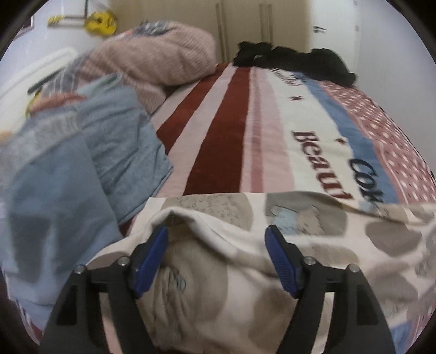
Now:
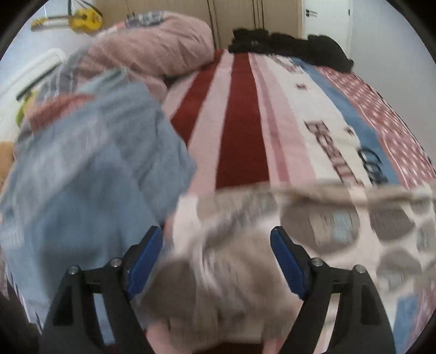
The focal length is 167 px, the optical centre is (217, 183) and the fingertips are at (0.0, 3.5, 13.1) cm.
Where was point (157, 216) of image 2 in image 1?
[127, 211]
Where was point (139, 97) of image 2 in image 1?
[126, 100]
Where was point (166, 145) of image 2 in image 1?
[144, 145]
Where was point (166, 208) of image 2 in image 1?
[136, 205]
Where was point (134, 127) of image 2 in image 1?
[116, 127]
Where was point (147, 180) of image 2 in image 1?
[123, 177]
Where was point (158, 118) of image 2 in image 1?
[142, 121]
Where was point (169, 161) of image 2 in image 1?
[145, 161]
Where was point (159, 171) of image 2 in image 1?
[134, 170]
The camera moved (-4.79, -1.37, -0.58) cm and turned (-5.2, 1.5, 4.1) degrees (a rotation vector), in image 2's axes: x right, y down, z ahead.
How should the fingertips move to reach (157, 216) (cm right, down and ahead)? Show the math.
Same point in image 1: (127, 211)
Lens distortion: too large to triangulate
Depth ≈ 21.0 cm
Right of the camera ≈ -7.9 cm
Down from the camera ≈ 4.3 cm
From the fingertips = (right, down, depth) − fingertips = (-7.9, 4.3, 21.0) − (0.0, 3.5, 13.1) = (-7.9, 0.8, 7.9) cm
Between the fingers? no
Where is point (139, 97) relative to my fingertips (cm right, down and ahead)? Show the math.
Same point in image 1: (126, 100)
Lens distortion: too large to triangulate
Depth ≈ 21.1 cm
Right of the camera ≈ -11.9 cm
Down from the camera ≈ -13.2 cm
From the fingertips = (right, down, depth) − fingertips = (-11.9, -13.2, 21.1) − (0.0, 3.5, 13.1) = (-11.9, -16.7, 8.0) cm
Between the fingers? no
